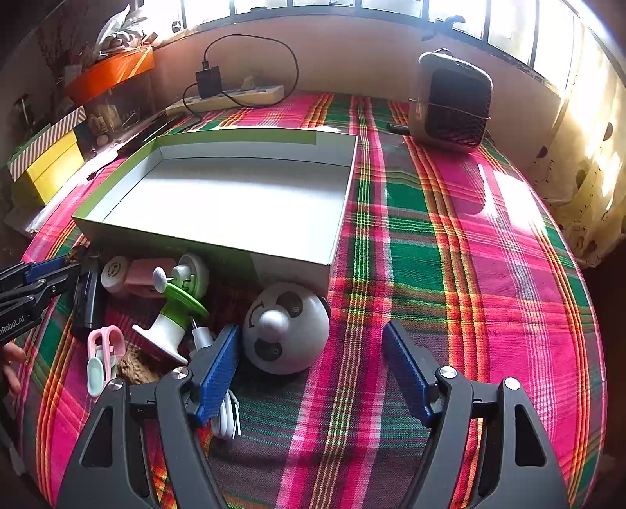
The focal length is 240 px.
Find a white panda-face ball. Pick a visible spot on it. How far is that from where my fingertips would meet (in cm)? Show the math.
Where the fingertips would meet: pixel (313, 329), depth ~ 12.9 cm
White panda-face ball: pixel (288, 320), depth ~ 10.3 cm
Forward = object depth - fingertip depth = 10.3 - 12.9 = -2.6 cm
Right of the fingertips ~ -1.1 cm
Down from the fingertips ~ -1.1 cm
Distance = sqrt(forward**2 + right**2 + down**2) = sqrt((-2.6)**2 + (-1.1)**2 + (-1.1)**2) = 3.0 cm
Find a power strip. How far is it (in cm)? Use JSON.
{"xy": [259, 96], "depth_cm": 35.7}
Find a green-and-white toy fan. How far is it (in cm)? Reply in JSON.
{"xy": [187, 283], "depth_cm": 11.0}
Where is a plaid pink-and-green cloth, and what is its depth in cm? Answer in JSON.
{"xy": [450, 246], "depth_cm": 15.9}
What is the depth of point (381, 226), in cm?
17.2
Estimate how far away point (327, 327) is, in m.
0.109
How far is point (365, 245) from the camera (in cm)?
16.0
